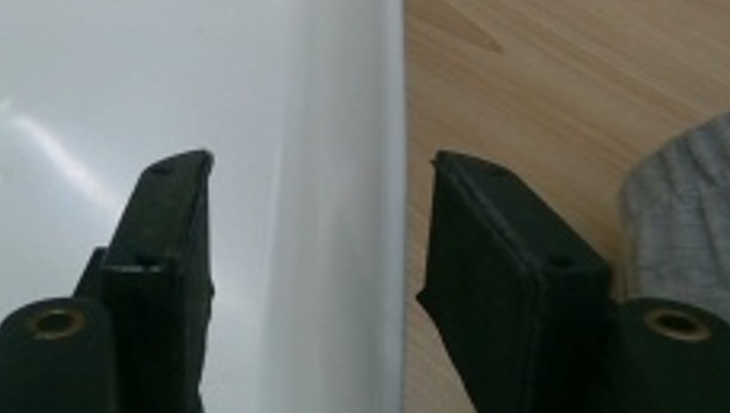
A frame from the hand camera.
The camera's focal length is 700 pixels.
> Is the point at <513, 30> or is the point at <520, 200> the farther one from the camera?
The point at <513, 30>.
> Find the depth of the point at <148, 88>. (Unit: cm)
21.4 centimeters.
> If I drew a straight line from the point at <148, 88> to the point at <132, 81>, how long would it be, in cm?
0.6 centimeters.
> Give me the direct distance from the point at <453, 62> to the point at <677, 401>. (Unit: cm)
17.8 centimeters.
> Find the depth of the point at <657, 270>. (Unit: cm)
15.8 centimeters.
